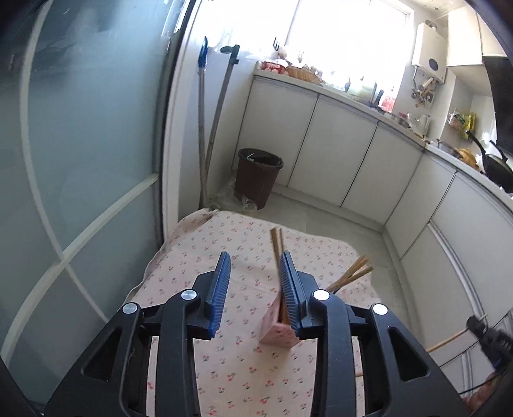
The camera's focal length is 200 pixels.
Which way in the image, up or down, should the robot move the dark bin at (259, 168) to put it at the pink lattice holder at (275, 333)?
Answer: down
If the pink lattice holder at (275, 333) stays put, does the dark bin at (259, 168) need a nudge closer to the camera or farther from the camera to meet it?
Answer: closer
In the robot's view, is the dark bin at (259, 168) narrower than 5.2 inches? (Y/N)
Answer: N
